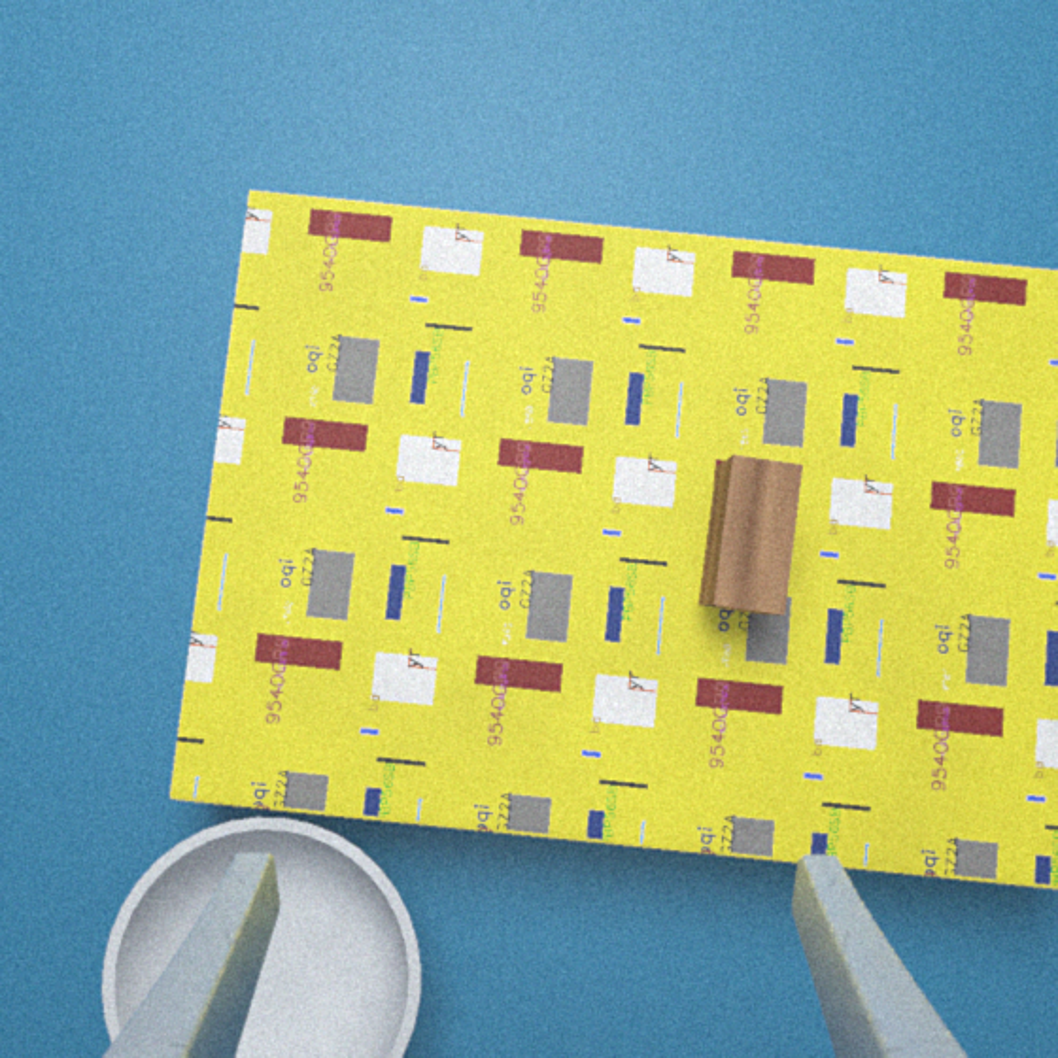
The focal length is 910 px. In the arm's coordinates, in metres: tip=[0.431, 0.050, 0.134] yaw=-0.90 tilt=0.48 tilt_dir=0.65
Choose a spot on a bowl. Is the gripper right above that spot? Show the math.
Bowl: pixel (318, 947)
Spot straight below the gripper: (530, 759)
Gap right in the picture ≈ -0.058 m
Gap up in the picture ≈ -0.055 m
Picture right, in the arm's axes = (cos(yaw), sin(yaw)) = (cos(-0.90), sin(-0.90)) = (0.622, -0.783)
Picture up, in the arm's axes = (-sin(yaw), cos(yaw)) = (0.783, 0.622)
Move = gap right × picture right + gap up × picture up = -0.058 × (0.622, -0.783) + (-0.055) × (0.783, 0.622) = (-0.079, 0.011) m
Target = tip + move = (0.431, 0.050) + (-0.079, 0.011) = (0.352, 0.061) m
Distance to move = √((-0.079)² + 0.011²) = 0.080 m
Lined up (within 0.02 m)? 0.080 ≥ 0.02, so no
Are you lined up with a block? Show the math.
Block: pixel (750, 535)
Spot straight below the gripper: (530, 759)
Gap right in the picture ≈ 0.052 m
Gap up in the picture ≈ 0.056 m
Picture right, in the arm's axes = (cos(yaw), sin(yaw)) = (cos(-0.90), sin(-0.90)) = (0.622, -0.783)
Picture up, in the arm's axes = (-sin(yaw), cos(yaw)) = (0.783, 0.622)
Move = gap right × picture right + gap up × picture up = 0.052 × (0.622, -0.783) + 0.056 × (0.783, 0.622) = (0.076, -0.006) m
Target = tip + move = (0.431, 0.050) + (0.076, -0.006) = (0.507, 0.044) m
Distance to move = √(0.076² + (-0.006)²) = 0.076 m
Lined up (within 0.02 m)? 0.076 ≥ 0.02, so no
